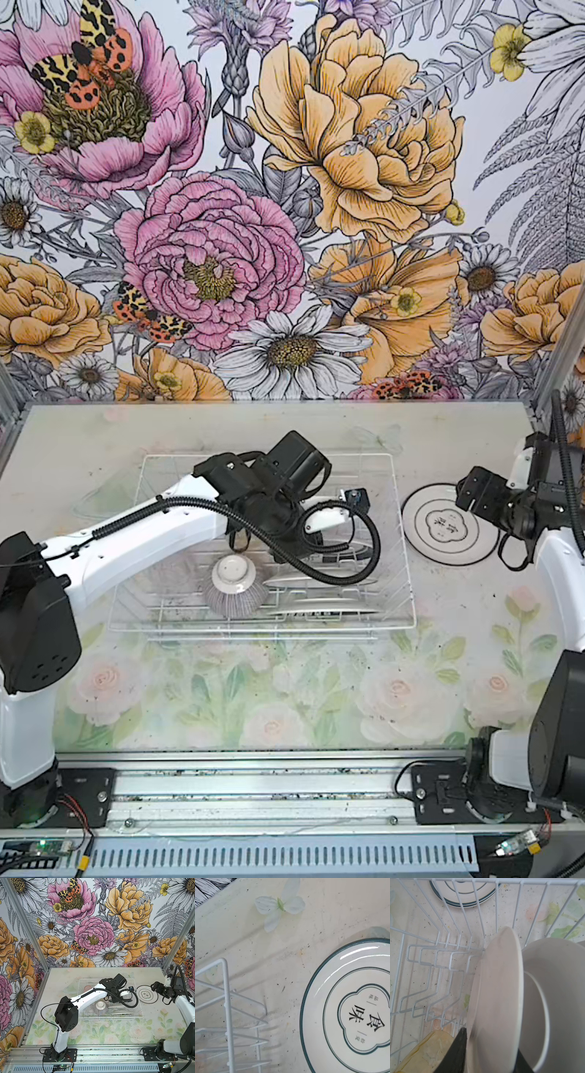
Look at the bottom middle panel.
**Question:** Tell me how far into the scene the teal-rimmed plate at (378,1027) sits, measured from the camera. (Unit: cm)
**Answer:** 22.0 cm

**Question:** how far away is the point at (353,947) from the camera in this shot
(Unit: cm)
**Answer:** 24.7 cm

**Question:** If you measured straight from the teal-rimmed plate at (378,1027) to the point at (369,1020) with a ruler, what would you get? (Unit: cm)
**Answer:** 1.3 cm

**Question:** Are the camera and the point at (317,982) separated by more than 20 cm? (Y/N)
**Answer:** Y

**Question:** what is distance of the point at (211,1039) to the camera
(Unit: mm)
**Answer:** 407 mm

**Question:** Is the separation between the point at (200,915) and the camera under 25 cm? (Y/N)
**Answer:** N

